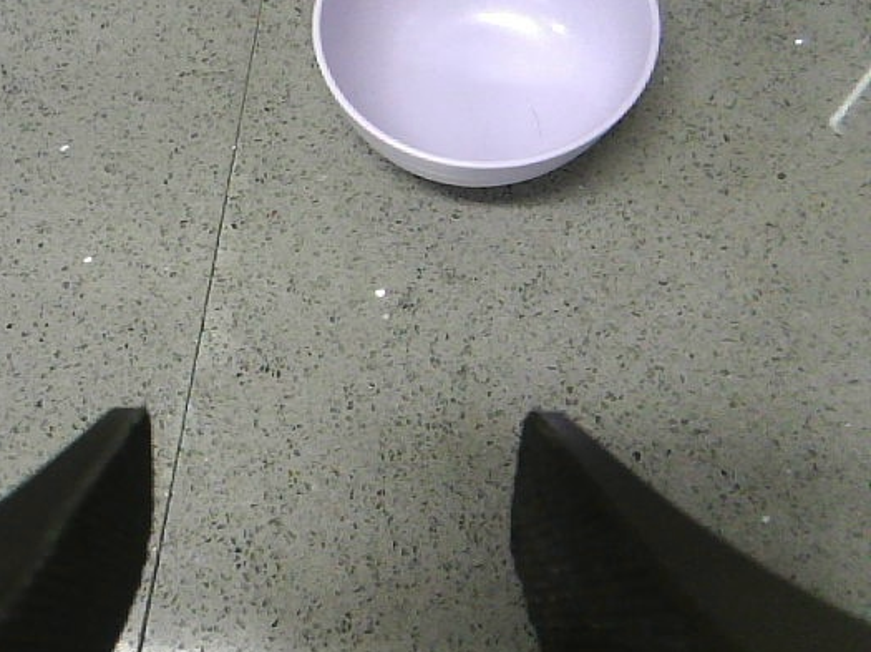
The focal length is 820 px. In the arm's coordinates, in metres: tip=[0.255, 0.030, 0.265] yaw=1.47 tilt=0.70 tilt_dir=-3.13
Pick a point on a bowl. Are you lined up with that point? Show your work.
Bowl: pixel (490, 20)
Going straight down, the gripper lands at: (379, 517)
Error right in the picture ≈ 0.052 m
Error up in the picture ≈ 0.218 m
Picture right, in the arm's axes = (cos(yaw), sin(yaw)) = (cos(1.47), sin(1.47)) = (0.101, 0.995)
Picture up, in the arm's axes = (-sin(yaw), cos(yaw)) = (-0.995, 0.101)
Move = error right × picture right + error up × picture up = 0.052 × (0.101, 0.995) + 0.218 × (-0.995, 0.101) = (-0.212, 0.074) m
Goal = tip + move = (0.255, 0.030) + (-0.212, 0.074) = (0.043, 0.104) m
Distance to move = √((-0.212)² + 0.074²) = 0.225 m
Lined up (within 0.02 m)? 0.225 ≥ 0.02, so no
